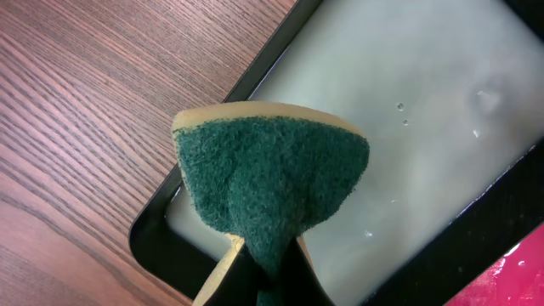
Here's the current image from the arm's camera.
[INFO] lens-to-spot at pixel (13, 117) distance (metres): 0.196
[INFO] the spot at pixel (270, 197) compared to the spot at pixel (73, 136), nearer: spot at pixel (270, 197)
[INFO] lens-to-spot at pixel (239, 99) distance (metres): 0.167
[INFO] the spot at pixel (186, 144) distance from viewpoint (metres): 0.070
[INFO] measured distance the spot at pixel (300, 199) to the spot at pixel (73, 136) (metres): 0.194
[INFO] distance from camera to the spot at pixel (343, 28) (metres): 0.172
